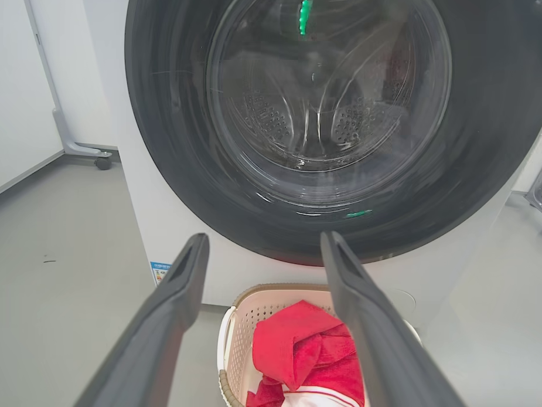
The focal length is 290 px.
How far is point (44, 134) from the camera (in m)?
0.950
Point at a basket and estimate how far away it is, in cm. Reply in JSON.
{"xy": [267, 297], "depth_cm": 49.4}
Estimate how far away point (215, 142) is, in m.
0.403
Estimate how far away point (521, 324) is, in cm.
61.4
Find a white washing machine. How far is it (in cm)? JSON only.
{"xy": [329, 107], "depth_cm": 39.8}
